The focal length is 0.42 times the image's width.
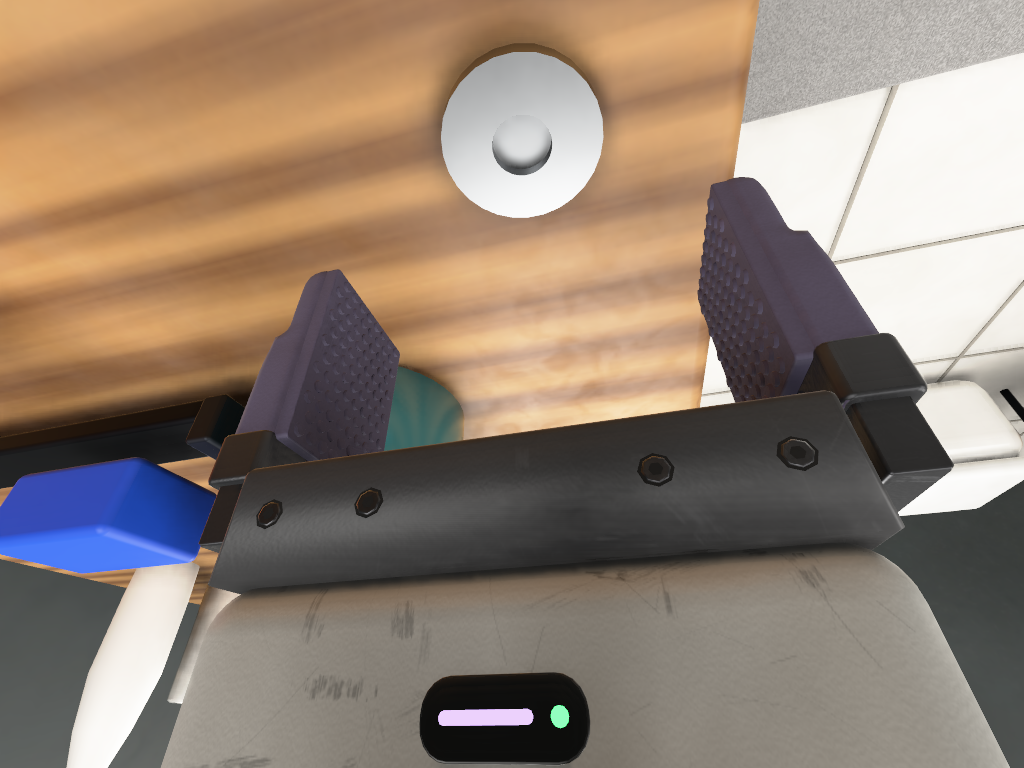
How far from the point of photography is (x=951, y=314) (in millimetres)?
1466

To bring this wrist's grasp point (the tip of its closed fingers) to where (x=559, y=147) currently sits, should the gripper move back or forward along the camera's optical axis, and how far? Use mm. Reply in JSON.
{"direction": "forward", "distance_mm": 52}

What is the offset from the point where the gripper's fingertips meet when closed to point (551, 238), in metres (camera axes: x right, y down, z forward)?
(0.016, -0.044, 0.096)

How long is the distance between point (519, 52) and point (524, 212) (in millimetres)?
61

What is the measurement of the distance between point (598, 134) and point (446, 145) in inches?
2.35

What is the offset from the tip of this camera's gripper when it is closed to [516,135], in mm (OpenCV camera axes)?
(-2, -71, 53)

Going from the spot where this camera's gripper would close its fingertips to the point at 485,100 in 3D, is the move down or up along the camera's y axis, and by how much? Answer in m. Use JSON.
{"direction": "up", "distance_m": 0.076}

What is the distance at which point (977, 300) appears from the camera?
1417 millimetres

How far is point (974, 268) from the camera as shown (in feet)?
4.307

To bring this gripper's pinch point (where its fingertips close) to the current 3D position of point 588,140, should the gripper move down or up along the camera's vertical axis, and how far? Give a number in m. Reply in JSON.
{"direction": "up", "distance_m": 0.068}

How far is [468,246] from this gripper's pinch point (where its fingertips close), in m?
0.110

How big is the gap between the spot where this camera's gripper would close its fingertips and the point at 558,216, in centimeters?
10.2

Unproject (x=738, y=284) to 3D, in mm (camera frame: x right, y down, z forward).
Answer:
(48, -21, 96)

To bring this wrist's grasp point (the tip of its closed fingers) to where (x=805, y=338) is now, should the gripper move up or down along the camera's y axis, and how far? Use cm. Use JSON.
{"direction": "down", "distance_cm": 2.1}

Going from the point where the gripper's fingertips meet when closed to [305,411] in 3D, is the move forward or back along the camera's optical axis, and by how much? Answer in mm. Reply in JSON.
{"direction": "back", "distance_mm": 29}

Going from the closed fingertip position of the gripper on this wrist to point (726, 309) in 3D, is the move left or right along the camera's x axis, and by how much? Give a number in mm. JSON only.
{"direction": "right", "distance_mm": 46}

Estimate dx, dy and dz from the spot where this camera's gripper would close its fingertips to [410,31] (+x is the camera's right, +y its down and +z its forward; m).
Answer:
(-0.039, -0.093, 0.027)

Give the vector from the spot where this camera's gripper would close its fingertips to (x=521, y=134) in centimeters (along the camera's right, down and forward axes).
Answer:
(0.0, -7.1, 5.2)

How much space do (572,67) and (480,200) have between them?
61 mm

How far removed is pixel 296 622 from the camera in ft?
0.202
